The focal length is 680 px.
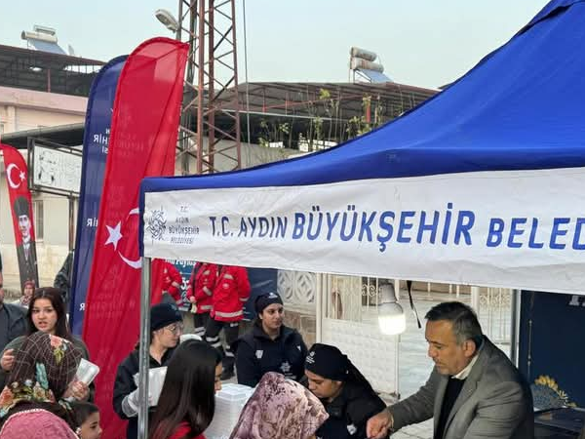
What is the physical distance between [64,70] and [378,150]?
32144mm

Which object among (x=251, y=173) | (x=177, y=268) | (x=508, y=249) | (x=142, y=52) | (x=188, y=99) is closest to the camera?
(x=508, y=249)

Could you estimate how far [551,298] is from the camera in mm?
5084

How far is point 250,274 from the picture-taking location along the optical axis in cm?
1144

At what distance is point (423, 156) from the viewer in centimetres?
238

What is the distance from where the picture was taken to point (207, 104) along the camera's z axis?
13.8m

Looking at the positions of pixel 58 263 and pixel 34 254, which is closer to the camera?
pixel 34 254

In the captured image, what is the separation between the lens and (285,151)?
15655 mm

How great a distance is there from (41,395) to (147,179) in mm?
1414

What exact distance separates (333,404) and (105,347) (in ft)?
6.46

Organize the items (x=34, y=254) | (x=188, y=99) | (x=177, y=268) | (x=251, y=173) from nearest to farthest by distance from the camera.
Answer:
(x=251, y=173)
(x=34, y=254)
(x=177, y=268)
(x=188, y=99)

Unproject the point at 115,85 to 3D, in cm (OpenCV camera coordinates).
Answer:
(-134, -101, 512)

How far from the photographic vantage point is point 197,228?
3.40 metres

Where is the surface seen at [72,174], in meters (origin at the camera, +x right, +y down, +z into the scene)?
(-4.89, -1.01, 14.93)

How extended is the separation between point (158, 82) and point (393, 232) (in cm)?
318

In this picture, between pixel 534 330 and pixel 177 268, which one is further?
pixel 177 268

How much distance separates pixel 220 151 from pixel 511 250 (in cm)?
1204

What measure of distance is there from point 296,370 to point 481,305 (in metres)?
3.68

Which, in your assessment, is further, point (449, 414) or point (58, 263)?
point (58, 263)

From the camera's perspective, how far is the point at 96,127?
5.23m

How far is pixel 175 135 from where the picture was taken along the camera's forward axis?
16.7ft

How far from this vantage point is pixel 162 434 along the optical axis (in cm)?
261

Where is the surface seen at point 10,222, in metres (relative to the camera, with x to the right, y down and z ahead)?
(-8.68, 0.10, 20.45)
